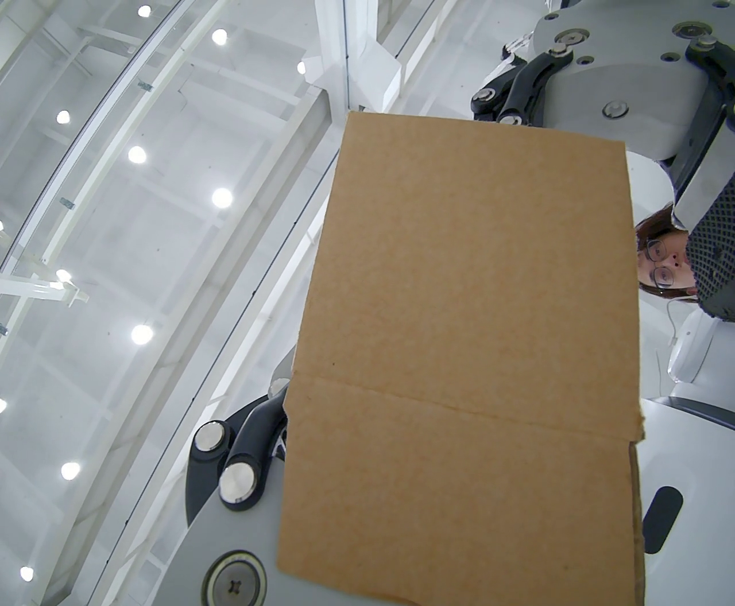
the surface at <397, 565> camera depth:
43 mm.
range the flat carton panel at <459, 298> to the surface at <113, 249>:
4604 mm.
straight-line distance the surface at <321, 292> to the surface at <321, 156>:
4104 mm.
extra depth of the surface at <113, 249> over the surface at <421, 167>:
3398 mm.
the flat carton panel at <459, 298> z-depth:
56 mm.
